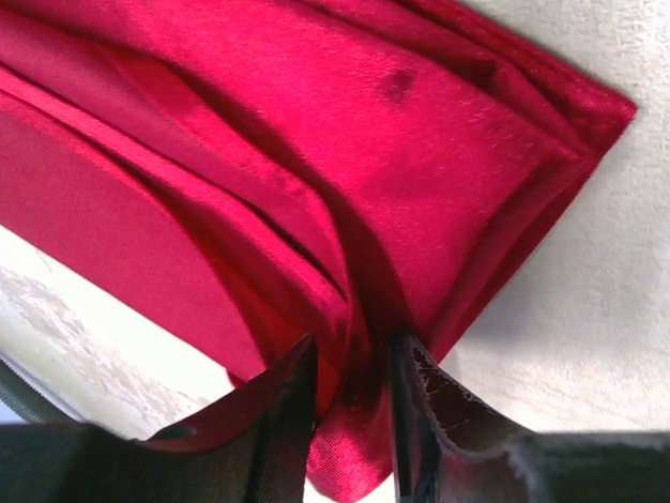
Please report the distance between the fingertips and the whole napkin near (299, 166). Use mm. 60mm
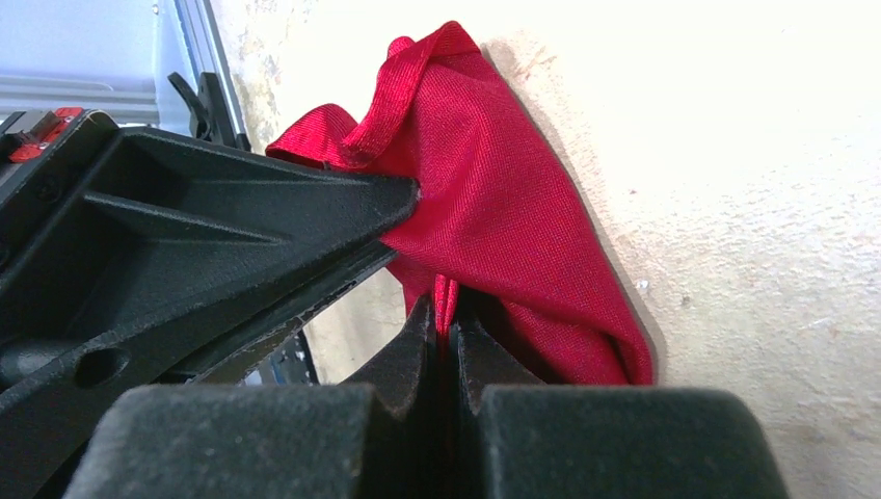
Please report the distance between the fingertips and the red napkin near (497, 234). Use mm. 49mm
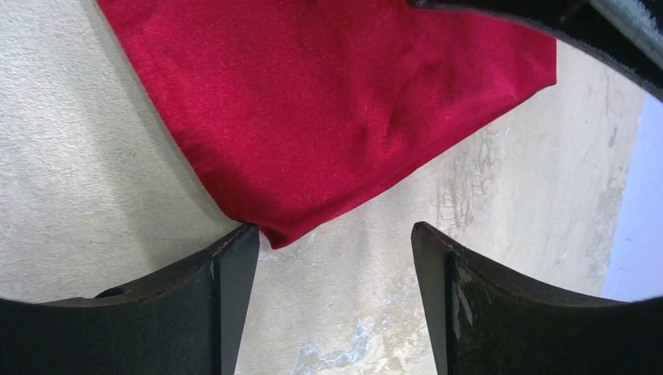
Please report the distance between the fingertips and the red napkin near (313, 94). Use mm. 59mm
